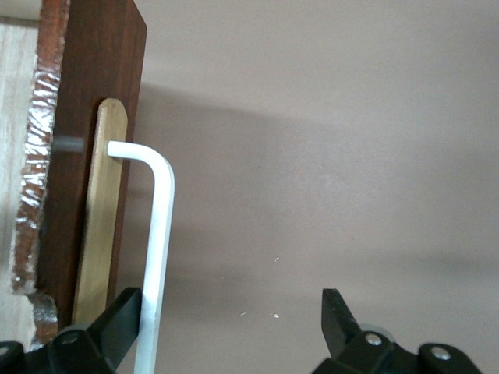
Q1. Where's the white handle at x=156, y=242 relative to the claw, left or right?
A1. left

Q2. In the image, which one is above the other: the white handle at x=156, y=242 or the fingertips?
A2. the white handle at x=156, y=242

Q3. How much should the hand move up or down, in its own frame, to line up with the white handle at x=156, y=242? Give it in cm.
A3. up 4.0 cm

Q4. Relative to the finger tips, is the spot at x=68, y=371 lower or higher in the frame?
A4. lower

